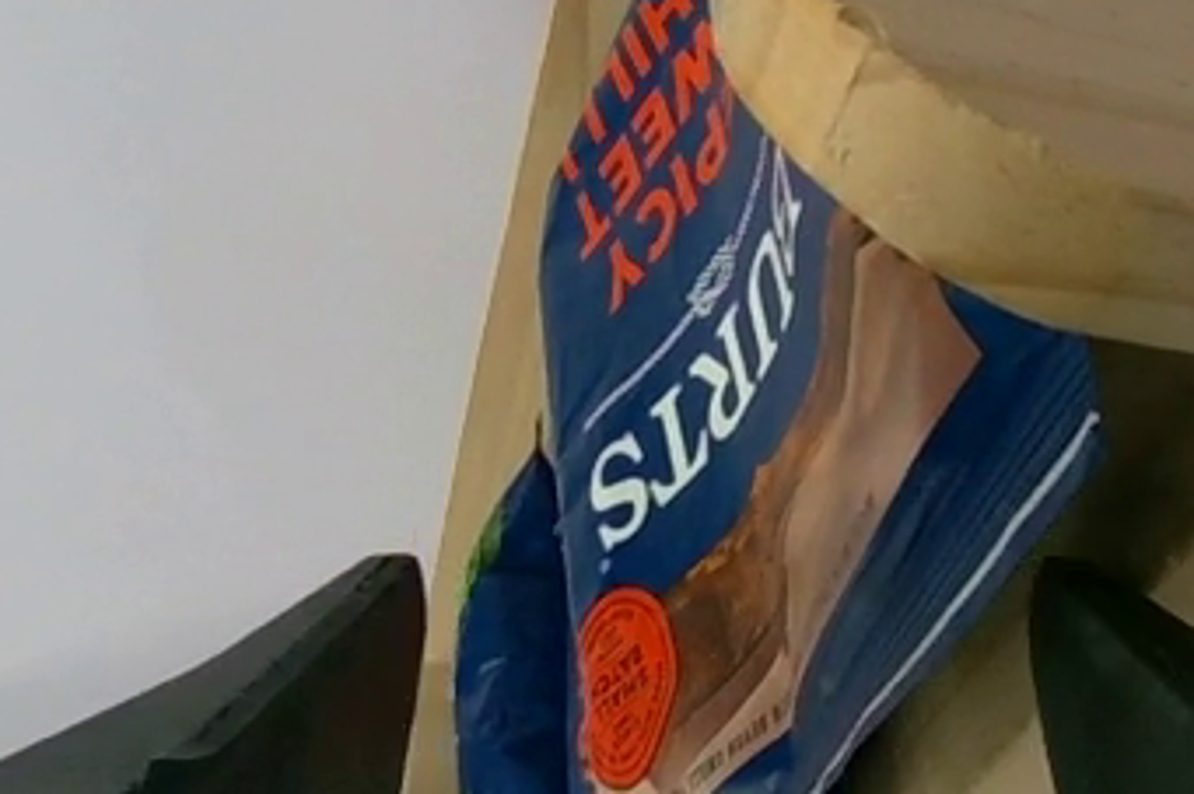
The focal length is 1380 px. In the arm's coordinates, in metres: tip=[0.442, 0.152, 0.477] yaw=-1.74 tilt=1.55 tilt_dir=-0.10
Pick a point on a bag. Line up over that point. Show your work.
Bag: at (814, 445)
Going straight down, the gripper lands at: (856, 612)
Error right in the image ≈ -0.001 m
Error up in the image ≈ 0.023 m
Image right, in the arm's axes = (cos(yaw), sin(yaw)) = (cos(-1.74), sin(-1.74)) = (-0.168, -0.986)
Image up, in the arm's axes = (-sin(yaw), cos(yaw)) = (0.986, -0.168)
Move = error right × image right + error up × image up = -0.001 × (-0.168, -0.986) + 0.023 × (0.986, -0.168) = (0.023, -0.003) m
Target = tip + move = (0.442, 0.152) + (0.023, -0.003) = (0.465, 0.149) m
Distance to move = √(0.023² + (-0.003)²) = 0.023 m
Lined up already (within 0.02 m)? 0.023 ≥ 0.02, so no
